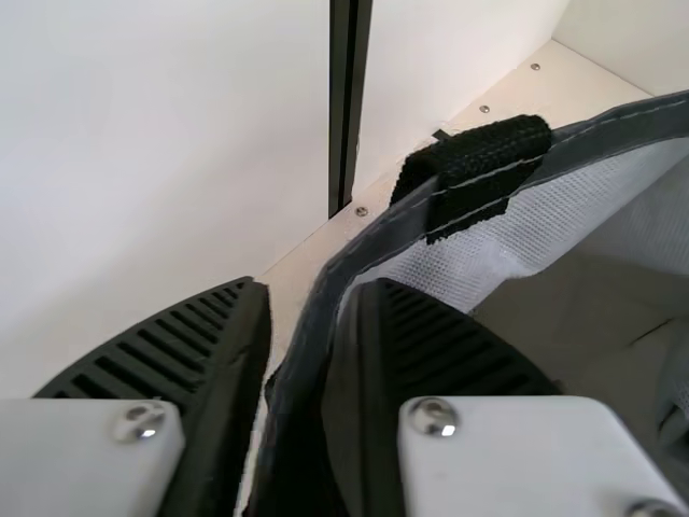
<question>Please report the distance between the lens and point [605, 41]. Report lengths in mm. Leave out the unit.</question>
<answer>636</answer>
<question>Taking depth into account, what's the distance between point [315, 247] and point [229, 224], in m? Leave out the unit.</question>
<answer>0.145</answer>
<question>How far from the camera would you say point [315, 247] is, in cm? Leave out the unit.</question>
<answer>48.1</answer>
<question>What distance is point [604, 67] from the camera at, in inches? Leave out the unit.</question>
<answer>25.9</answer>
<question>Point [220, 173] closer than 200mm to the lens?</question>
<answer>No</answer>
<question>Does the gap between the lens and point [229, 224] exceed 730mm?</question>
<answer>No</answer>
